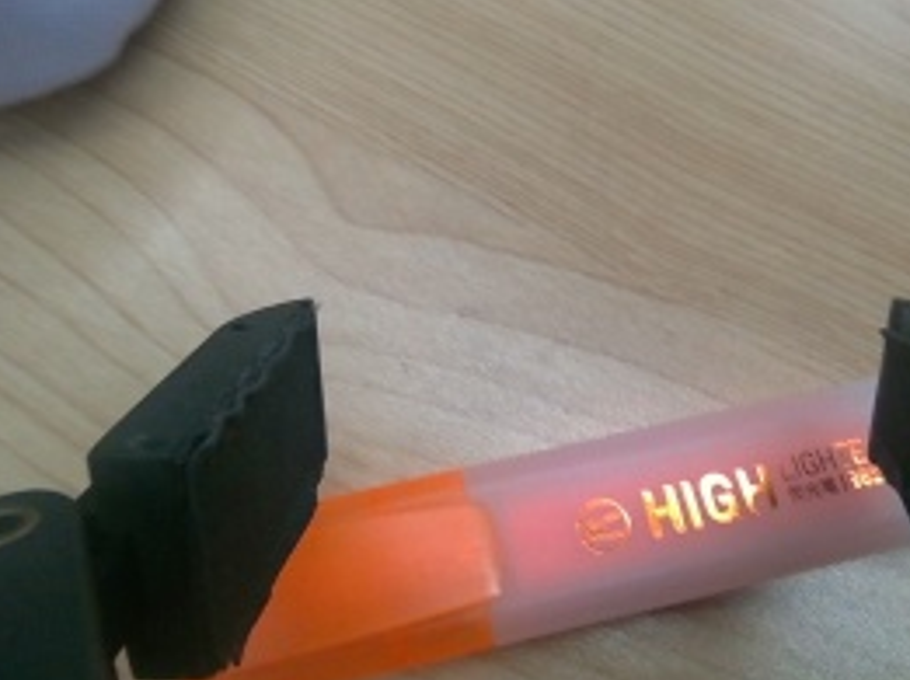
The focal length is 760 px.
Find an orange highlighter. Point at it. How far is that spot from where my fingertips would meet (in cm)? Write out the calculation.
Where the fingertips would meet: at (592, 343), depth ~ 11.2 cm
Orange highlighter: at (632, 538), depth ~ 10.3 cm
Forward = object depth - fingertip depth = 10.3 - 11.2 = -0.9 cm
Right of the fingertips ~ 0.5 cm
Down from the fingertips ~ 2.6 cm
Total distance = sqrt(forward**2 + right**2 + down**2) = sqrt((-0.9)**2 + 0.5**2 + 2.6**2) = 2.8 cm
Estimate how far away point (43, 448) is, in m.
0.115
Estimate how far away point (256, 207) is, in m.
0.134
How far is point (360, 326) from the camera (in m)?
0.127
